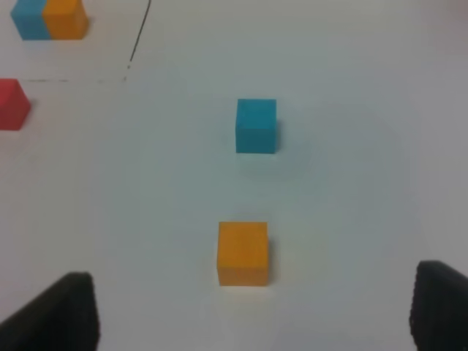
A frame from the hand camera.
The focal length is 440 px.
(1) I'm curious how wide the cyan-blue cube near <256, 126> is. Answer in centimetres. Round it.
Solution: 4 centimetres
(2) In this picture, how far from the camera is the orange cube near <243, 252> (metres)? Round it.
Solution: 0.32 metres
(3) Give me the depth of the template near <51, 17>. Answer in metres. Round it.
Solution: 0.48 metres
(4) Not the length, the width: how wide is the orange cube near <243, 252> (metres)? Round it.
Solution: 0.04 metres
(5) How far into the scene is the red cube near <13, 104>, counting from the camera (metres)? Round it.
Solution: 0.42 metres
